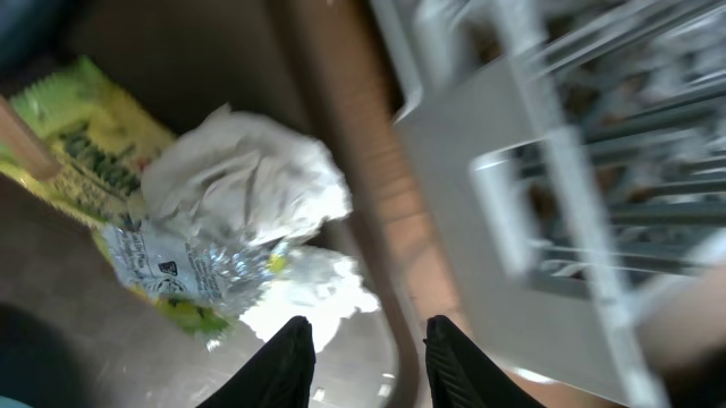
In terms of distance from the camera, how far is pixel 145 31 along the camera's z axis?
17.3 cm

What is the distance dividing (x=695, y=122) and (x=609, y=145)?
78mm

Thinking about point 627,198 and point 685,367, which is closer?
point 627,198

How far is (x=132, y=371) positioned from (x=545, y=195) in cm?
24.0

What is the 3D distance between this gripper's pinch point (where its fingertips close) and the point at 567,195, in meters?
0.087

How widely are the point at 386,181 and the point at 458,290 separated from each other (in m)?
0.078

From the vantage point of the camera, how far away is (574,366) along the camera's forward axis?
0.155 m

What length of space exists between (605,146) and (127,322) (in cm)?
29.5

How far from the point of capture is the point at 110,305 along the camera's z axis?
16.5cm

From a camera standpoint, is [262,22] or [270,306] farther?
[262,22]

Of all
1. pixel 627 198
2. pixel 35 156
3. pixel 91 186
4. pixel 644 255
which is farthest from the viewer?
pixel 627 198

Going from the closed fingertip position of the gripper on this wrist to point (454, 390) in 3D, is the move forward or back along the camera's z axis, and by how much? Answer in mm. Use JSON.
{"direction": "back", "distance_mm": 26}

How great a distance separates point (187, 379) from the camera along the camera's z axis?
0.570 feet

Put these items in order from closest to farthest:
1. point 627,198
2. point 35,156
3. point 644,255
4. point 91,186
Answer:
point 35,156 → point 91,186 → point 644,255 → point 627,198

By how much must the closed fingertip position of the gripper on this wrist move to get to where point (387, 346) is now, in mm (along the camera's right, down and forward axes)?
(13, 45, 110)

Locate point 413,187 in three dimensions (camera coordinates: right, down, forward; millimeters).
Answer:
(28, -10, 217)

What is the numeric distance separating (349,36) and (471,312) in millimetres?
173

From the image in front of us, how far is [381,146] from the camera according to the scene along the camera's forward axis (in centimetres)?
21.2

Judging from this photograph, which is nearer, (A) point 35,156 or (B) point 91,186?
(A) point 35,156

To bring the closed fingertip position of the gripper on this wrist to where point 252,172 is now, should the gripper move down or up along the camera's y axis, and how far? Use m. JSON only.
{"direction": "up", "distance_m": 0.047}

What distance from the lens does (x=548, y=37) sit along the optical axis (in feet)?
0.788

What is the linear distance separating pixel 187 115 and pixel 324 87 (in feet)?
0.230

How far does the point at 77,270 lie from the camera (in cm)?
16.2

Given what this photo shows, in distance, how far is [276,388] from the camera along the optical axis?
63 millimetres

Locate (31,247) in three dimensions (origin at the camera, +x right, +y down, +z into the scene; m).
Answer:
(-0.144, 0.018, 0.157)

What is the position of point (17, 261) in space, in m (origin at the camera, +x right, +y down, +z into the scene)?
(-0.148, 0.024, 0.155)

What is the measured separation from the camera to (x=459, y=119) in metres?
0.161
